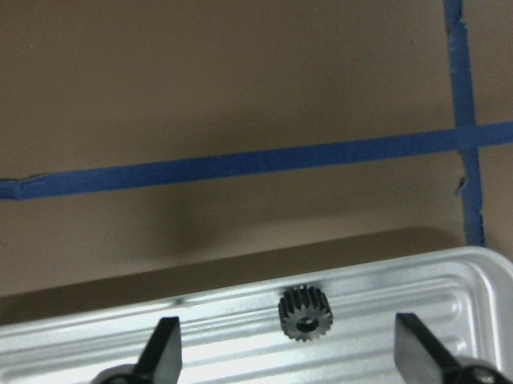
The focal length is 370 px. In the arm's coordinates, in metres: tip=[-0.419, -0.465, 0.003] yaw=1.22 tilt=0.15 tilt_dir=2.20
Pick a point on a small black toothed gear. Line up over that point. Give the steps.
Small black toothed gear: at (305, 311)
Spot straight below the gripper: (285, 325)
Offset right in the image ≈ 0.008 m
Offset up in the image ≈ 0.008 m
Image right, in the arm's axes = (cos(yaw), sin(yaw)) = (cos(1.22), sin(1.22)) = (0.344, 0.939)
Image up, in the arm's axes = (-sin(yaw), cos(yaw)) = (-0.939, 0.344)
Move = offset right * image right + offset up * image up = 0.008 * (0.344, 0.939) + 0.008 * (-0.939, 0.344) = (-0.005, 0.010) m
Goal = tip + move = (-0.419, -0.465) + (-0.005, 0.010) = (-0.424, -0.455) m
Length of the move = sqrt((-0.005)^2 + 0.010^2) = 0.011 m
Lined up before moving (within 0.02 m)? 0.011 < 0.02, so yes
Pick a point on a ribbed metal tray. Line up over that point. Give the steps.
Ribbed metal tray: at (458, 288)
Spot straight below the gripper: (285, 325)
Offset right in the image ≈ 0.082 m
Offset up in the image ≈ 0.011 m
Image right, in the arm's axes = (cos(yaw), sin(yaw)) = (cos(1.22), sin(1.22)) = (0.344, 0.939)
Image up, in the arm's axes = (-sin(yaw), cos(yaw)) = (-0.939, 0.344)
Move = offset right * image right + offset up * image up = 0.082 * (0.344, 0.939) + 0.011 * (-0.939, 0.344) = (0.018, 0.081) m
Goal = tip + move = (-0.419, -0.465) + (0.018, 0.081) = (-0.401, -0.384) m
Length of the move = sqrt(0.018^2 + 0.081^2) = 0.083 m
Lined up before moving (within 0.02 m)? 0.083 >= 0.02, so no
